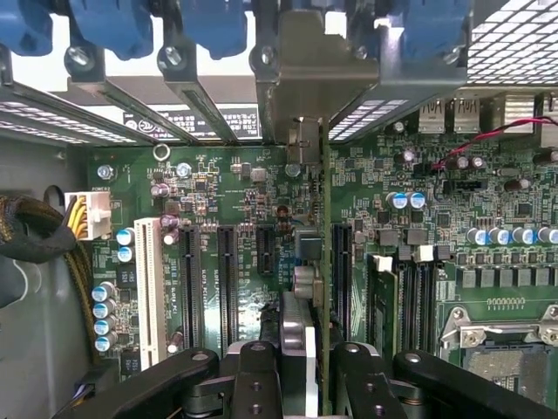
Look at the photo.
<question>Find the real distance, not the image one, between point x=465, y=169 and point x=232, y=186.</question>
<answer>12.7 cm</answer>
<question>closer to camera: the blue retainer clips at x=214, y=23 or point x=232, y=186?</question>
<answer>The blue retainer clips at x=214, y=23</answer>
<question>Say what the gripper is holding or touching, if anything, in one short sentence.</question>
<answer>The gripper's fingers are around an upright green circuit board with a metal bracket at its top end.</answer>
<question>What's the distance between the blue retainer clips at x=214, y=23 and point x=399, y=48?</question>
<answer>3.9 cm</answer>
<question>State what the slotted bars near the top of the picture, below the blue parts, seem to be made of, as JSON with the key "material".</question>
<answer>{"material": "metal"}</answer>
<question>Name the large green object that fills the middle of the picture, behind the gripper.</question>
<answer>It is a computer motherboard.</answer>
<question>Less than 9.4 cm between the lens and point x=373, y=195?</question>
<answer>No</answer>
